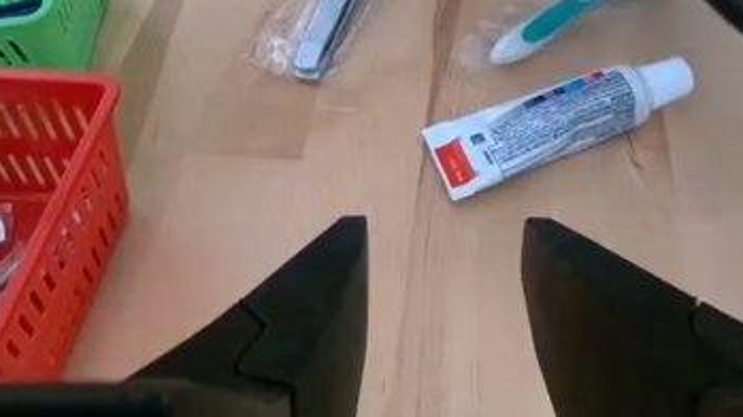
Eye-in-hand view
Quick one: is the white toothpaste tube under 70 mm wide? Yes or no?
yes

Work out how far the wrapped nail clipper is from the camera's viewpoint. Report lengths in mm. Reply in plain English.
Depth: 304 mm.

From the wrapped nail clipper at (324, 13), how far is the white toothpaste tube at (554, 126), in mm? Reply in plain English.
The distance is about 113 mm.

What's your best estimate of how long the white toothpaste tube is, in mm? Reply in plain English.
107 mm or so.

